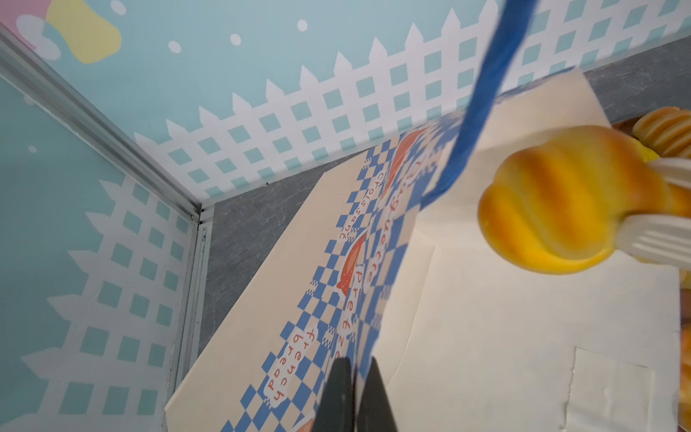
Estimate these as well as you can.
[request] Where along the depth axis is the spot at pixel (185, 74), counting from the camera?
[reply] 42.3 cm
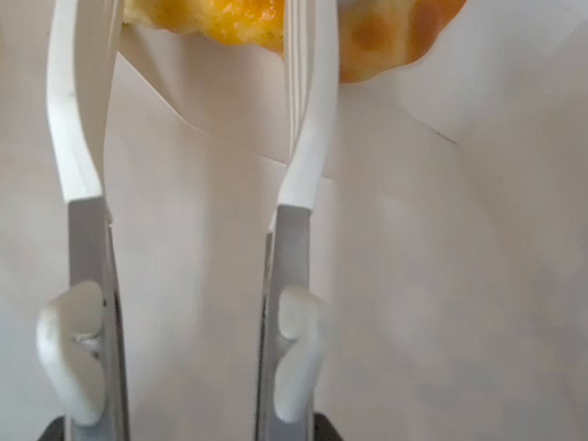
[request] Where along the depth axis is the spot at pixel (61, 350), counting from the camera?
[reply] 6.8 cm
